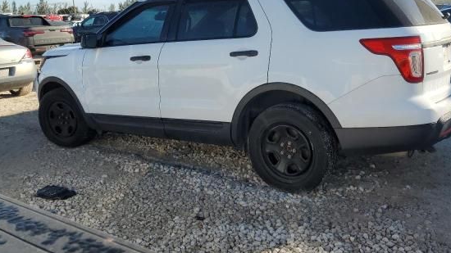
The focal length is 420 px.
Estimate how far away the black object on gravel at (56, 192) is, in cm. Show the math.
Edges: (35, 192), (76, 192)
True size ≈ 36.0 cm
Size in the image = 76 - 35 = 41 px
Depth = focal length * true size / size in the image = 420 * 36.0 / 41 = 368.8 cm
